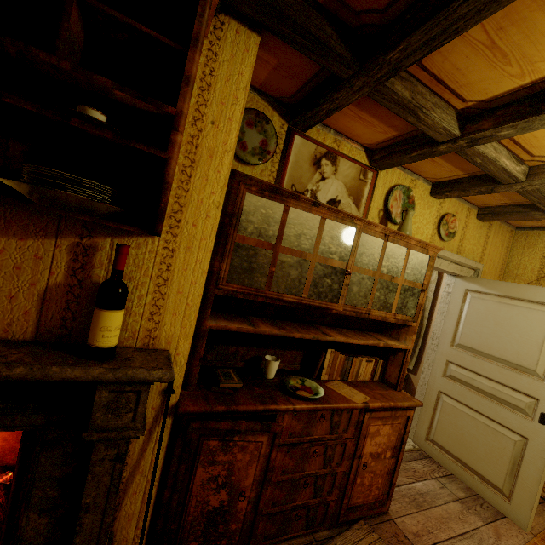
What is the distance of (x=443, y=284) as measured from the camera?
13.8 ft

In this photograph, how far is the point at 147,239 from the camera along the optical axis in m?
1.24

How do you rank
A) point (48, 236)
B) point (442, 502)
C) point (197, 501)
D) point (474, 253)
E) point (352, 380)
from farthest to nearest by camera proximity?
point (474, 253), point (442, 502), point (352, 380), point (197, 501), point (48, 236)

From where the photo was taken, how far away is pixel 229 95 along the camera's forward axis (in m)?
1.31

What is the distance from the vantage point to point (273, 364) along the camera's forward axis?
1.92m

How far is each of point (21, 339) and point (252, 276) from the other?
1048 millimetres

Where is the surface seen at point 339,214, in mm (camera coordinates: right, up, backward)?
(436, 380, -1777)

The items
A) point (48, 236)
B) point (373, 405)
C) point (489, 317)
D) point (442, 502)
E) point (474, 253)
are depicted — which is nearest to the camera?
point (48, 236)

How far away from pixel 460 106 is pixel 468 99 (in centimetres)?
7

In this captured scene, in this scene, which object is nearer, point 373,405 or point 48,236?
point 48,236

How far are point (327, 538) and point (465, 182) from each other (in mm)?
3051

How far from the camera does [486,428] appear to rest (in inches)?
106

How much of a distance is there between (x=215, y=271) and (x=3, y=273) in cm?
85

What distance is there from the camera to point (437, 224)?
2.89 metres

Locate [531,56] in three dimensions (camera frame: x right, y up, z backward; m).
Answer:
(1.15, 0.96, -1.21)

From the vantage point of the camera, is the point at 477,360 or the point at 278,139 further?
the point at 477,360

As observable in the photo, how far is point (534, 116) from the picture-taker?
139 cm

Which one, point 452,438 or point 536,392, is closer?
point 536,392

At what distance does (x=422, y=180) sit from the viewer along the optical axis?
107 inches

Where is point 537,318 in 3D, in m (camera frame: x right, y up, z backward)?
(2.45, -0.43, -2.52)

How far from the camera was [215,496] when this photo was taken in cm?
149

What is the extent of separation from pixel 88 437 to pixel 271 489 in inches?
46.2

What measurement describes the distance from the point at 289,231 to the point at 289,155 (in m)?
0.77
